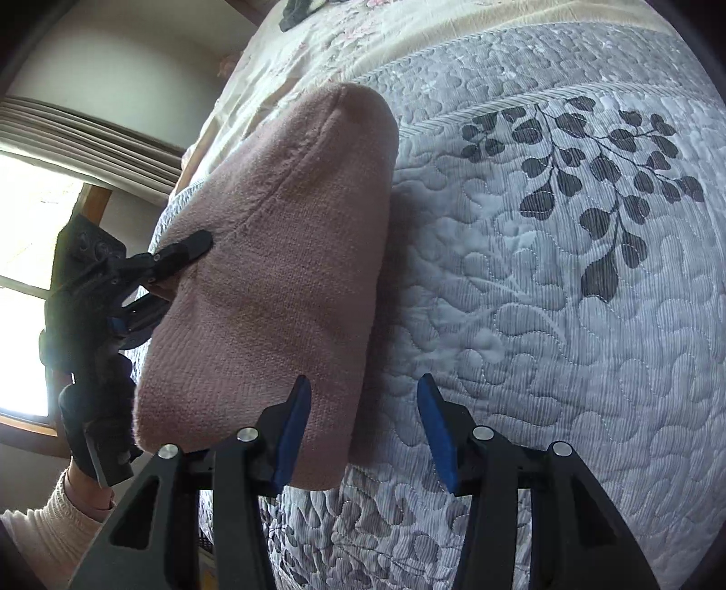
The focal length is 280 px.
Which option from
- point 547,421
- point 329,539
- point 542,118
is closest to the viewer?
point 547,421

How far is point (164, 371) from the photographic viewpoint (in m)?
0.113

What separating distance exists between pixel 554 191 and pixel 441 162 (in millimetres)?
102

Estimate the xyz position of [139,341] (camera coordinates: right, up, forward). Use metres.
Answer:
(-0.212, -0.030, 0.200)

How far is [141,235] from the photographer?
106.5 cm

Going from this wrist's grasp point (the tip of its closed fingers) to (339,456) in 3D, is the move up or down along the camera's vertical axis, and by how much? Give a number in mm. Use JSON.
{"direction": "down", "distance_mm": 54}

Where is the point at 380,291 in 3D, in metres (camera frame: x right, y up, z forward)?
(0.014, 0.014, 0.213)

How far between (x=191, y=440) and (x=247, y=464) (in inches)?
2.84

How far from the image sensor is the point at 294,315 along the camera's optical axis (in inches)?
5.93

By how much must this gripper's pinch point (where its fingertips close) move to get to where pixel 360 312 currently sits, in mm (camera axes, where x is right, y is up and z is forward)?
(-3, 34, 46)

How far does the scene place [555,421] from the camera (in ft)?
0.362

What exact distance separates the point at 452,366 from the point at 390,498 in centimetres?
10.5

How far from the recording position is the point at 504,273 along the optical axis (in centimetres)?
15.7

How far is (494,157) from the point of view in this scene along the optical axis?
0.177m

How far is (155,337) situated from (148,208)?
1.471 metres

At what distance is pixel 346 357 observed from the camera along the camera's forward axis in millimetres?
168

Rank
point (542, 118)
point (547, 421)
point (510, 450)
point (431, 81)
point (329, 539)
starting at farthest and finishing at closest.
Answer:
point (431, 81) → point (329, 539) → point (542, 118) → point (547, 421) → point (510, 450)

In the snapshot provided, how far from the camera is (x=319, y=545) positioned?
18.2 centimetres

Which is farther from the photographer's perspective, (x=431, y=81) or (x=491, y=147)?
(x=431, y=81)

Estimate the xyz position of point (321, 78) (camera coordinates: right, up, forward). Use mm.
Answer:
(-71, 394, 350)

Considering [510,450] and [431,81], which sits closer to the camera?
[510,450]

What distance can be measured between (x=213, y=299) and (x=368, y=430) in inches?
5.34

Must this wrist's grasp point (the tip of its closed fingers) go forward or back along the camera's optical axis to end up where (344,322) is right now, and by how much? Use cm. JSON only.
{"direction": "forward", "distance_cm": 3.8}

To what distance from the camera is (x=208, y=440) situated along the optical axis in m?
0.114

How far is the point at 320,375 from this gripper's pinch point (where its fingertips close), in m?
0.035

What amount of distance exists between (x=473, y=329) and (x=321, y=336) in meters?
0.091
